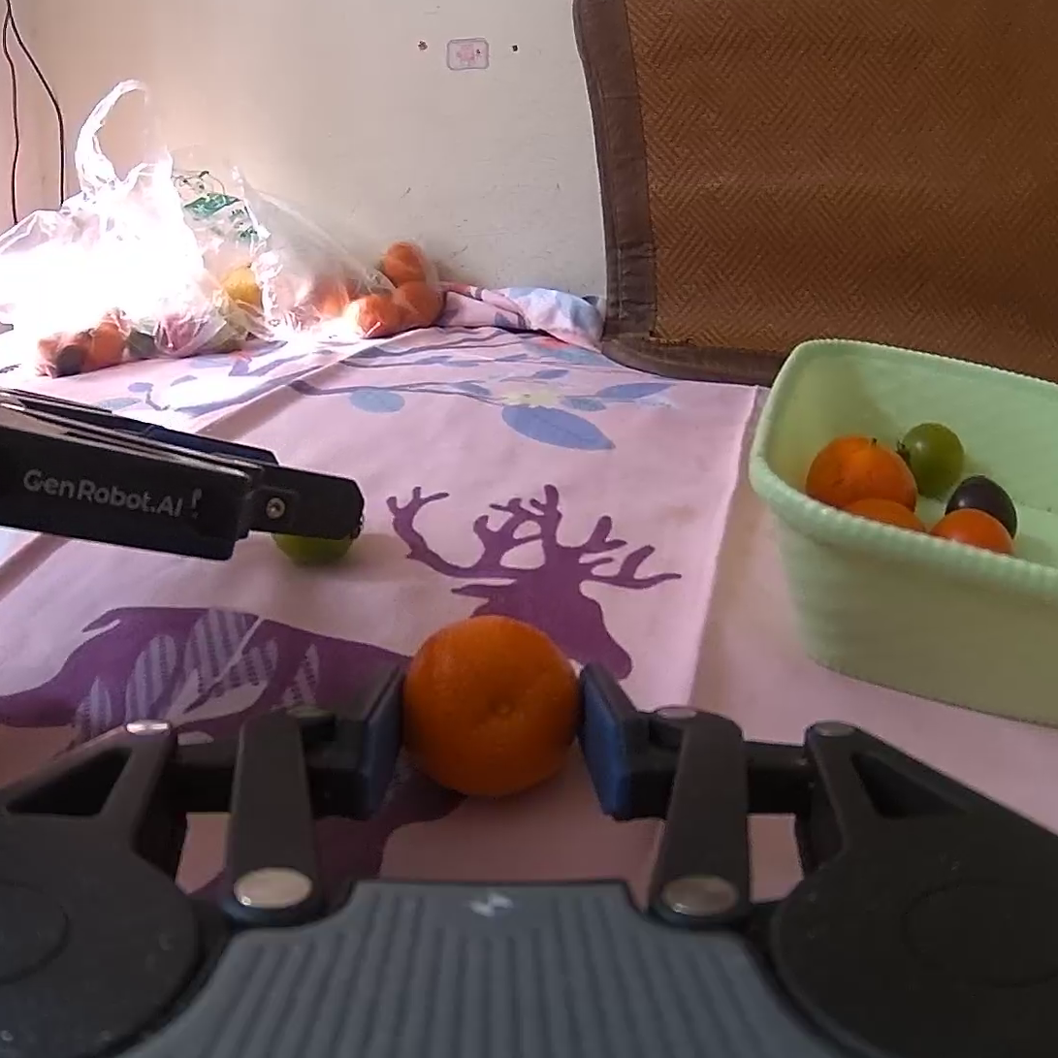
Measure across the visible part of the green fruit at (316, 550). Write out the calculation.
Real span ≈ 2.1 cm
Edge pixels: (280, 549), (346, 552)
Apparent span = √((346 − 280)² + (552 − 549)²) = 66 px
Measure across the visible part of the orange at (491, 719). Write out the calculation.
Real span ≈ 3.4 cm
Edge pixels: (491, 616), (491, 796)
Apparent span = 796 − 616 = 180 px
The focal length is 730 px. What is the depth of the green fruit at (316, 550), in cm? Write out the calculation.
Depth = focal length × real span ÷ apparent span = 730 × 2.1 ÷ 66 = 23.2 cm
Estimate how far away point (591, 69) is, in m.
0.423
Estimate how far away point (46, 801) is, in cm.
6.5
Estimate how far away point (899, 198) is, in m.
0.369
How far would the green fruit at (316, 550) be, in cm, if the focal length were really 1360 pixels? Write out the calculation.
Depth = focal length × real span ÷ apparent span = 1360 × 2.1 ÷ 66 = 43.3 cm
